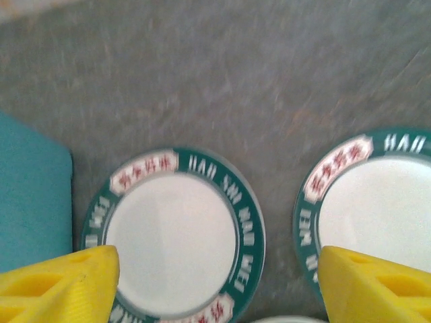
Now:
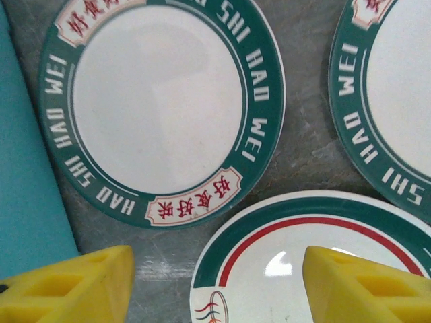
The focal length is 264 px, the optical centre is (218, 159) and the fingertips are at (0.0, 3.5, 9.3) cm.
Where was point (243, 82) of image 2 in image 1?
[236, 229]
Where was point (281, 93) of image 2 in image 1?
[262, 240]
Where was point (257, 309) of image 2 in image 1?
out of view
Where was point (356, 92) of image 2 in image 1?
[312, 242]
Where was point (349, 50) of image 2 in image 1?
[305, 214]
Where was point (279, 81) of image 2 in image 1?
[261, 231]
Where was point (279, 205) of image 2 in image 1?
out of view
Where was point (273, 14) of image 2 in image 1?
[257, 186]
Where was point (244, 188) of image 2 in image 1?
[235, 314]
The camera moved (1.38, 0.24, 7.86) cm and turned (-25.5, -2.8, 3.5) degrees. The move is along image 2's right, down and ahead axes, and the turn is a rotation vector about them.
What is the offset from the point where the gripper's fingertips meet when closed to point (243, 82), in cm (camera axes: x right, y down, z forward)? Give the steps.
Match in image 1: (236, 229)
Lens distortion: small
Corrected for the turn = (236, 229) rotated by (25.5, 2.8, -3.5) degrees = (249, 108)
Parallax in y = 108 - 82 = 26 px
Pixels from centre = 108 - 159 = -51 px
Depth = (focal length * move down - pixels from centre * move ahead) / parallax = (264 * 0.24 - (-51) * 7.86) / 26 = (63.36 - (-400.86)) / 26 = 464.22 / 26 = 17.9 cm
Right of the camera = (x - centre x) * depth / focal length = (243 - 218) * 17.9 / 264 = 1.7 cm
Down from the camera = (y - centre y) * depth / focal length = (82 - 159) * 17.9 / 264 = -5.2 cm
Offset = (right, down, depth) - fingertips = (1.7, -5.2, 17.9) - (0.0, 3.5, 9.3) = (1.7, -8.7, 8.6) cm
Would closing now pinch that exact spot? no
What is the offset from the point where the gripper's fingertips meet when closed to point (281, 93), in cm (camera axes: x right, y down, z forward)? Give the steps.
Match in image 1: (262, 240)
Lens distortion: small
Corrected for the turn = (262, 240) rotated by (25.5, 2.8, -3.5) degrees = (275, 117)
Parallax in y = 117 - 93 = 24 px
Pixels from centre = 117 - 159 = -42 px
Depth = (focal length * move down - pixels from centre * move ahead) / parallax = (264 * 0.24 - (-42) * 7.86) / 24 = (63.36 - (-330.12)) / 24 = 393.48 / 24 = 16.4 cm
Right of the camera = (x - centre x) * depth / focal length = (281 - 218) * 16.4 / 264 = 3.9 cm
Down from the camera = (y - centre y) * depth / focal length = (93 - 159) * 16.4 / 264 = -4.1 cm
Offset = (right, down, depth) - fingertips = (3.9, -4.1, 16.4) - (0.0, 3.5, 9.3) = (3.9, -7.6, 7.1) cm
Would closing now pinch that exact spot? no
